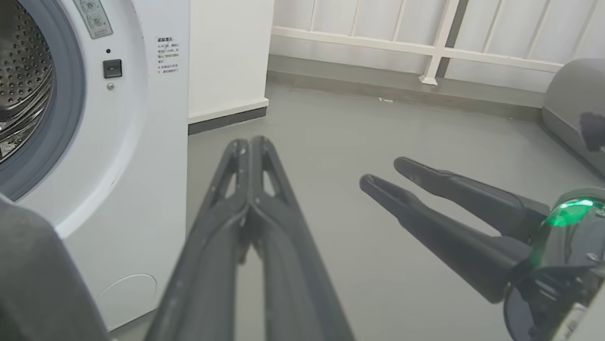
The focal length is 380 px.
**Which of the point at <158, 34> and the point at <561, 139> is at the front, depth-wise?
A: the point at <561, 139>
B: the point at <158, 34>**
B

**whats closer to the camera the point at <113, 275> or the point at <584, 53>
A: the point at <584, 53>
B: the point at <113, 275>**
B

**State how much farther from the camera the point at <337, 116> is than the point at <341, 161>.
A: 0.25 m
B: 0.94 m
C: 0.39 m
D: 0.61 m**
A

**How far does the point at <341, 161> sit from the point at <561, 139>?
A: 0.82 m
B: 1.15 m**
A

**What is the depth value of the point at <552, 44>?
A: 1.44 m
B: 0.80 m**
A

